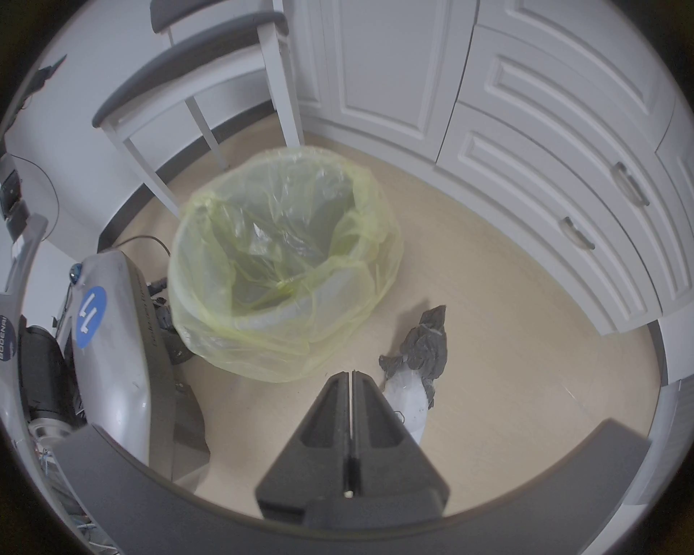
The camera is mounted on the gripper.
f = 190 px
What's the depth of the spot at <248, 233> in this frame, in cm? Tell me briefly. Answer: Somewhere near 22.9 centimeters.
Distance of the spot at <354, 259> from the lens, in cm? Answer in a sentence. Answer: I'd estimate 14.5 centimeters.
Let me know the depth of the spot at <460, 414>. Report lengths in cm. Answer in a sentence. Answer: The spot at <460, 414> sits about 27.9 centimeters away.
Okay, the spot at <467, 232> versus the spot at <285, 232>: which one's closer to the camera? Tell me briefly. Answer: The spot at <285, 232>, by the look of it.
